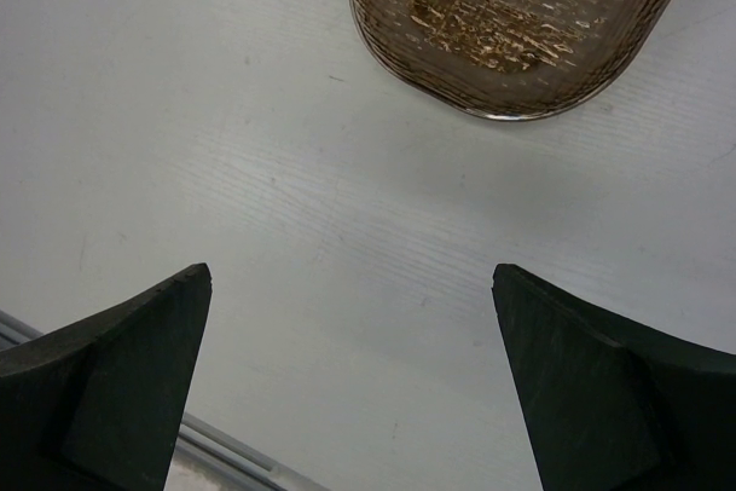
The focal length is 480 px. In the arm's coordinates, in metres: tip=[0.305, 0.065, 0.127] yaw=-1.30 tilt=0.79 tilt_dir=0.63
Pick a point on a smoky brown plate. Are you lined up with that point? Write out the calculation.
Smoky brown plate: pixel (525, 9)
Going straight down, the gripper lands at: (428, 216)
Error right in the image ≈ 0.051 m
Error up in the image ≈ 0.107 m
Image right, in the arm's axes = (cos(yaw), sin(yaw)) = (cos(-1.30), sin(-1.30)) = (0.267, -0.964)
Image up, in the arm's axes = (-sin(yaw), cos(yaw)) = (0.964, 0.267)
Move = error right * image right + error up * image up = 0.051 * (0.267, -0.964) + 0.107 * (0.964, 0.267) = (0.117, -0.021) m
Goal = tip + move = (0.305, 0.065) + (0.117, -0.021) = (0.422, 0.044) m
Length of the move = sqrt(0.117^2 + (-0.021)^2) = 0.119 m
Lined up (within 0.02 m)? 0.119 >= 0.02, so no
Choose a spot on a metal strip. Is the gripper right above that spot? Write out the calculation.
Metal strip: pixel (218, 443)
Going straight down, the gripper lands at: (428, 216)
Error right in the image ≈ -0.156 m
Error up in the image ≈ -0.179 m
Image right, in the arm's axes = (cos(yaw), sin(yaw)) = (cos(-1.30), sin(-1.30)) = (0.267, -0.964)
Image up, in the arm's axes = (-sin(yaw), cos(yaw)) = (0.964, 0.267)
Move = error right * image right + error up * image up = -0.156 * (0.267, -0.964) + (-0.179) * (0.964, 0.267) = (-0.214, 0.103) m
Goal = tip + move = (0.305, 0.065) + (-0.214, 0.103) = (0.091, 0.168) m
Length of the move = sqrt((-0.214)^2 + 0.103^2) = 0.237 m
Lined up (within 0.02 m)? 0.237 >= 0.02, so no
